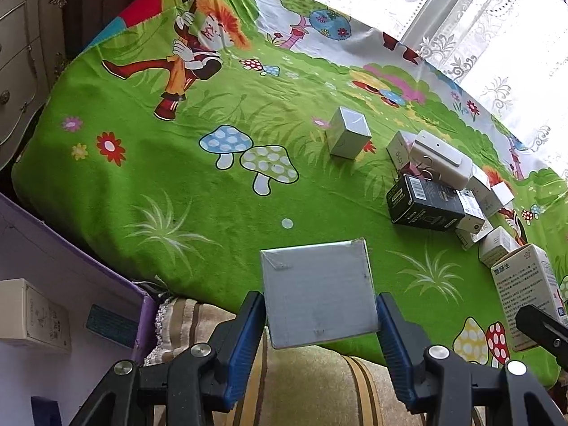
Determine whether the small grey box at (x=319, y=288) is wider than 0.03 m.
yes
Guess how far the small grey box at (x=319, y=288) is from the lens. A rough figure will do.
0.10 m
